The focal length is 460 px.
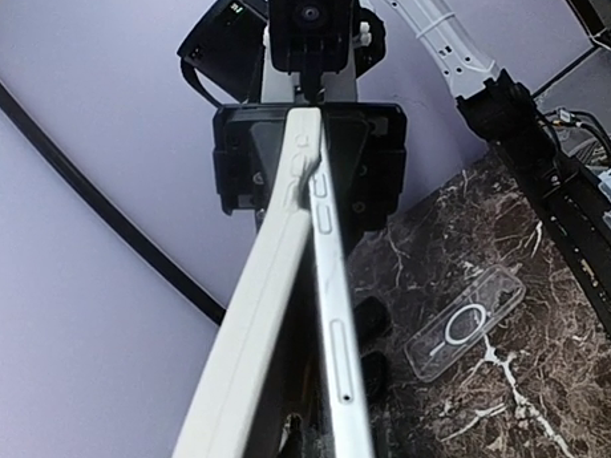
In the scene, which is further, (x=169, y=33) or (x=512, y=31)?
(x=169, y=33)

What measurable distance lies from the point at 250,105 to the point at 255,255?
142 millimetres

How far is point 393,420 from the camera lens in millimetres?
453

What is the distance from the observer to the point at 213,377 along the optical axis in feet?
0.25

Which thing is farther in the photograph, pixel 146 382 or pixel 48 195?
pixel 48 195

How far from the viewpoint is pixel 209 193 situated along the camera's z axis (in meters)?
0.95

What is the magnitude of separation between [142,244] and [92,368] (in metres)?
0.34

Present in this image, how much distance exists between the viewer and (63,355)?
28.49 inches

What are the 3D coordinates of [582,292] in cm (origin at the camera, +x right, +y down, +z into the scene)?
(26.3, 6.4, 37.7)

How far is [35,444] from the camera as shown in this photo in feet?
1.92

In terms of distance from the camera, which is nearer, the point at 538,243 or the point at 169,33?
the point at 538,243

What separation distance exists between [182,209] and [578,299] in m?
0.81

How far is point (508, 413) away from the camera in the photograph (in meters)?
0.35

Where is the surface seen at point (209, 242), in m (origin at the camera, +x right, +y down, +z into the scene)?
(-0.217, 0.031, 1.012)

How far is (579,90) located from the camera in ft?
2.02

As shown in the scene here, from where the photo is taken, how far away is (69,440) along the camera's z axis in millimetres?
637

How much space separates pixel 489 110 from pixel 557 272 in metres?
0.22
